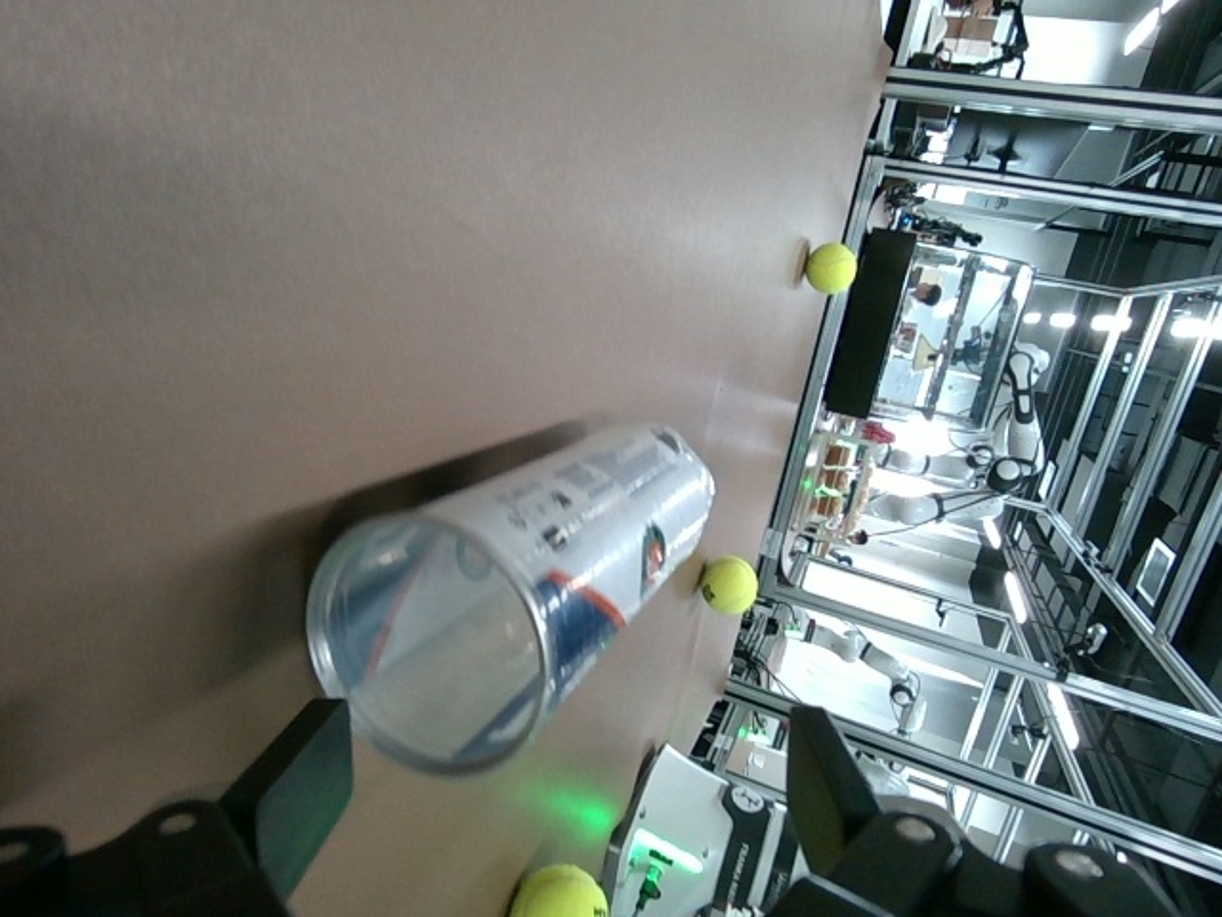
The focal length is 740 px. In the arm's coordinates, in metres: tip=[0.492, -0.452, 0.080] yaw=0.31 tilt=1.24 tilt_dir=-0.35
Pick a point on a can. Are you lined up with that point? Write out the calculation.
Can: at (461, 616)
Where the gripper would land if lowered straight down: (260, 622)
Gap right in the picture ≈ 0.035 m
Gap up in the picture ≈ -0.022 m
Picture right, in the arm's axes = (cos(yaw), sin(yaw)) = (cos(0.31), sin(0.31)) = (0.952, 0.305)
Picture up, in the arm's axes = (-sin(yaw), cos(yaw)) = (-0.305, 0.952)
Move = gap right × picture right + gap up × picture up = 0.035 × (0.952, 0.305) + (-0.022) × (-0.305, 0.952) = (0.040, -0.010) m
New position = tip + move = (0.492, -0.452) + (0.040, -0.010) = (0.532, -0.462) m
Distance to move = √(0.040² + (-0.010)²) = 0.041 m
Lined up (within 0.02 m)? 0.041 ≥ 0.02, so no
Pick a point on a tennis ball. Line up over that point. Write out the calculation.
Tennis ball: at (562, 889)
Where the gripper would land if lowered straight down: (260, 622)
Gap right in the picture ≈ 0.081 m
Gap up in the picture ≈ -0.364 m
Picture right, in the arm's axes = (cos(yaw), sin(yaw)) = (cos(0.31), sin(0.31)) = (0.952, 0.305)
Picture up, in the arm's axes = (-sin(yaw), cos(yaw)) = (-0.305, 0.952)
Move = gap right × picture right + gap up × picture up = 0.081 × (0.952, 0.305) + (-0.364) × (-0.305, 0.952) = (0.188, -0.322) m
New position = tip + move = (0.492, -0.452) + (0.188, -0.322) = (0.680, -0.774) m
Distance to move = √(0.188² + (-0.322)²) = 0.373 m
Lined up before the move (within 0.02 m)? 0.373 ≥ 0.02, so no
